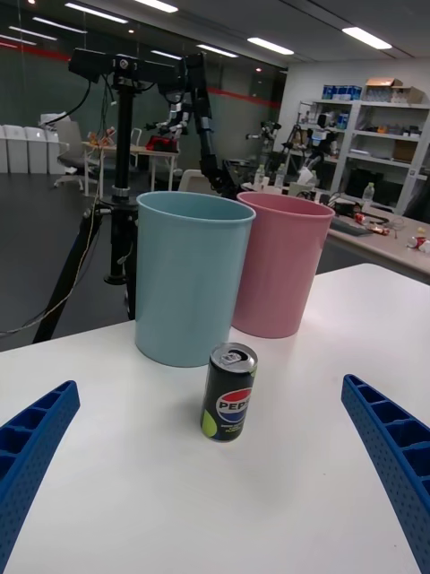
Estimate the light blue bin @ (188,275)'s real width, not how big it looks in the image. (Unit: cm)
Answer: about 14.5 cm
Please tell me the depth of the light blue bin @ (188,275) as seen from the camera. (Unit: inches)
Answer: about 17.7 in
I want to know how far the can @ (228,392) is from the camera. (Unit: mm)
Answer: about 369 mm
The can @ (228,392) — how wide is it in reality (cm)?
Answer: about 5.0 cm
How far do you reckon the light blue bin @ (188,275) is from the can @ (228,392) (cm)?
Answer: about 15.6 cm
